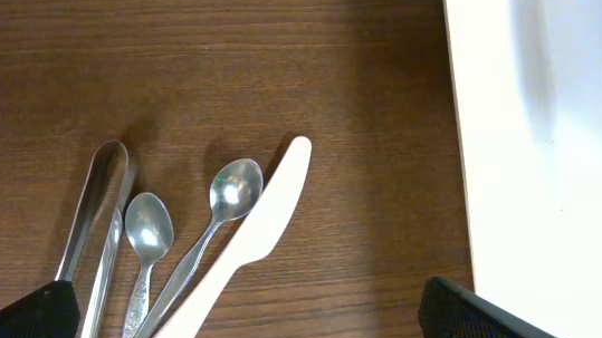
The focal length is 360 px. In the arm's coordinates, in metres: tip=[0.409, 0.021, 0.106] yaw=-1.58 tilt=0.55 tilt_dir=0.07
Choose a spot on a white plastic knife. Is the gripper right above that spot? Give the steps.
White plastic knife: at (254, 241)
Spot straight below the gripper: (258, 248)
Offset right in the picture ≈ -0.002 m
Offset up in the picture ≈ 0.004 m
Picture right, in the arm's axes = (cos(yaw), sin(yaw)) = (cos(-1.58), sin(-1.58)) = (-0.009, -1.000)
Picture up, in the arm's axes = (-sin(yaw), cos(yaw)) = (1.000, -0.009)
Move = offset right × picture right + offset up × picture up = -0.002 × (-0.009, -1.000) + 0.004 × (1.000, -0.009) = (0.004, 0.002) m
Target = tip + move = (0.409, 0.021) + (0.004, 0.002) = (0.413, 0.023) m
Length of the move = √(0.004² + 0.002²) = 0.004 m
Lined up (within 0.02 m)? 0.004 < 0.02, so yes
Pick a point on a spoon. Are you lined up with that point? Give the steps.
Spoon: at (146, 221)
Spot straight below the gripper: (258, 248)
Offset right in the picture ≈ -0.059 m
Offset up in the picture ≈ 0.015 m
Picture right, in the arm's axes = (cos(yaw), sin(yaw)) = (cos(-1.58), sin(-1.58)) = (-0.009, -1.000)
Picture up, in the arm's axes = (-sin(yaw), cos(yaw)) = (1.000, -0.009)
Move = offset right × picture right + offset up × picture up = -0.059 × (-0.009, -1.000) + 0.015 × (1.000, -0.009) = (0.016, 0.059) m
Target = tip + move = (0.409, 0.021) + (0.016, 0.059) = (0.425, 0.080) m
Length of the move = √(0.016² + 0.059²) = 0.061 m
Lined up (within 0.02 m)? 0.061 ≥ 0.02, so no
